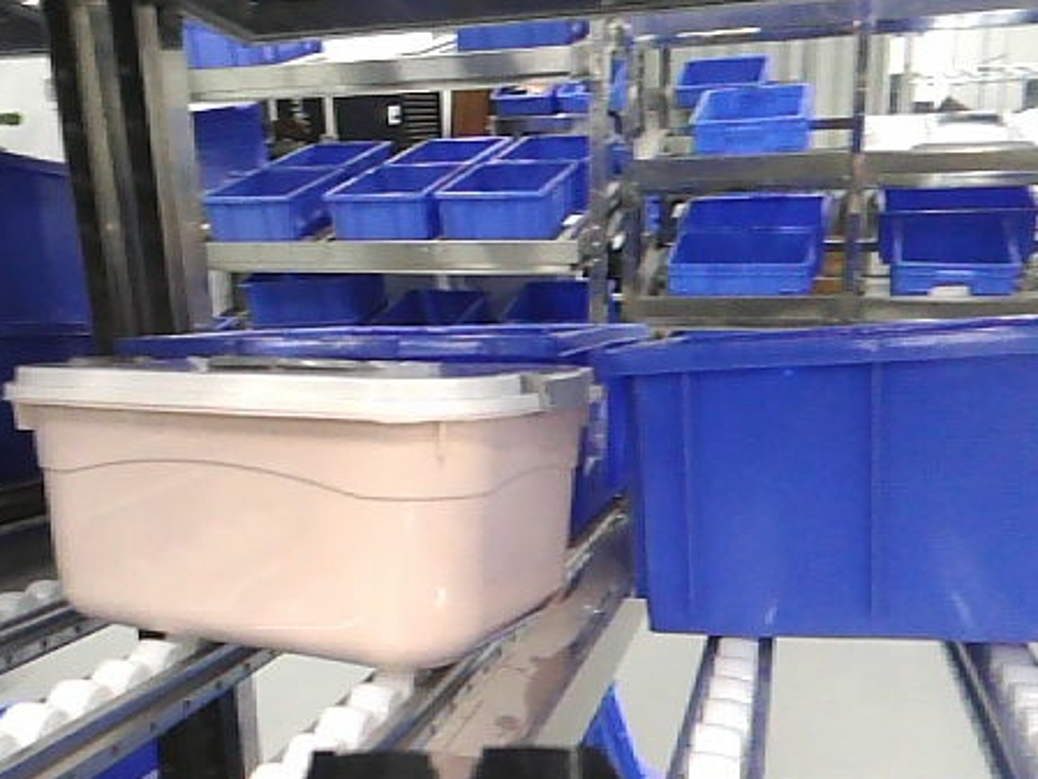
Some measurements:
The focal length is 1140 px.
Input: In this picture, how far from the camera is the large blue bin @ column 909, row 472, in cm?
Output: ~63.3 cm
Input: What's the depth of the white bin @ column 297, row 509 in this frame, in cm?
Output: ~58.5 cm
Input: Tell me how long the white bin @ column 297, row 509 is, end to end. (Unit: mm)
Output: ~300 mm
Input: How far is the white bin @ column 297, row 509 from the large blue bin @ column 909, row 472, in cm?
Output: ~33.6 cm
